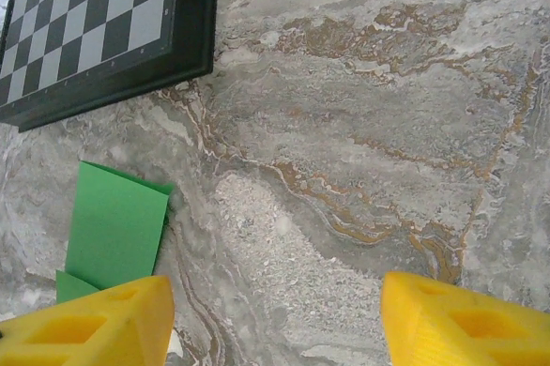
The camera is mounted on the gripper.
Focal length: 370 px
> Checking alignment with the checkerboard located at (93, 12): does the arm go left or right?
left
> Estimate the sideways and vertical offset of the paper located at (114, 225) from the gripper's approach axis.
left: 13.6 cm; down: 11.7 cm
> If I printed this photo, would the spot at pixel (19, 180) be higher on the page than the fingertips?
yes
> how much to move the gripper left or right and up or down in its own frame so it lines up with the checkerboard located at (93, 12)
left: 17.3 cm; up: 4.5 cm
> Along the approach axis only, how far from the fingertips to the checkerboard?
30.6 cm
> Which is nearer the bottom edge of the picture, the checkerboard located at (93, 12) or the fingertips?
the fingertips
